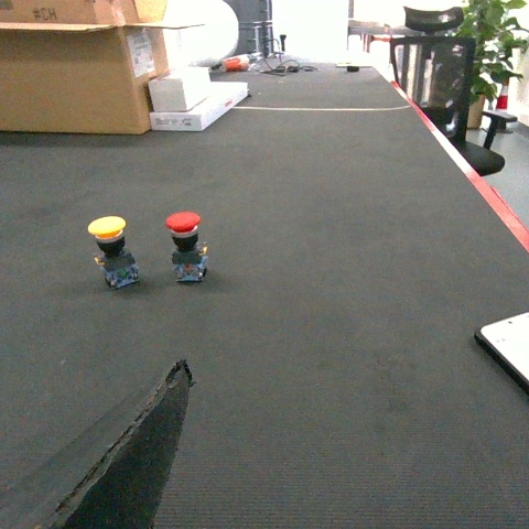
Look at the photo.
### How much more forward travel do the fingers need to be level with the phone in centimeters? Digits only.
26.4

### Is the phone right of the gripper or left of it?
right

